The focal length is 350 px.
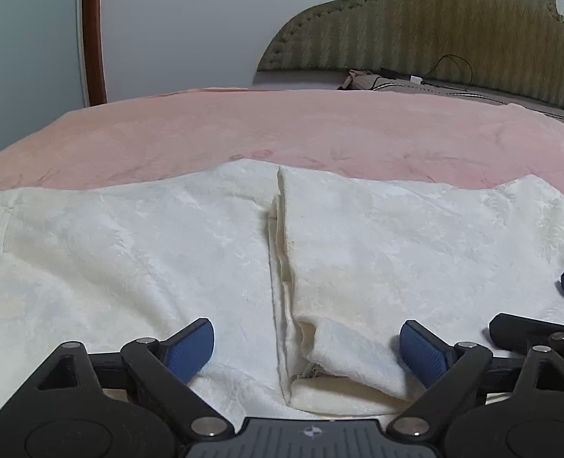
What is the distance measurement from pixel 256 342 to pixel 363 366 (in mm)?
57

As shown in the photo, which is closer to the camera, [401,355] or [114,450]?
[114,450]

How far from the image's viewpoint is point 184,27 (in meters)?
1.38

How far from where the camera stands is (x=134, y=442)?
52 millimetres

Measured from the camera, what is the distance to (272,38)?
4.699 feet

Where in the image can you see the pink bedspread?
(315, 134)

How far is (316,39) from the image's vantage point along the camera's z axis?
1.42 m

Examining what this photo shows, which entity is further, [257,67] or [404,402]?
[257,67]

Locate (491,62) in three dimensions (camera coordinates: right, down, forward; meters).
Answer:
(1.060, -0.891, 1.402)

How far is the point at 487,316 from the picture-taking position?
0.559 ft

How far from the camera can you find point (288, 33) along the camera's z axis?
4.638 feet

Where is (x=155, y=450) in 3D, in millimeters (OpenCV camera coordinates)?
(-24, 40, 51)

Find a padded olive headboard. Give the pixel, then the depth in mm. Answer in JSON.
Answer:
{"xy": [455, 24], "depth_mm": 1328}

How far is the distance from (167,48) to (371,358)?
5.538 feet

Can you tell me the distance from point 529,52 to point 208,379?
6.858 ft

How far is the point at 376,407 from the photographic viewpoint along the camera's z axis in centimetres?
12.9

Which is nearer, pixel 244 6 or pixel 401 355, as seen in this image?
pixel 401 355

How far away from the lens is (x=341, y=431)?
2.29 inches

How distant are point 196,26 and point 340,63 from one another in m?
0.70
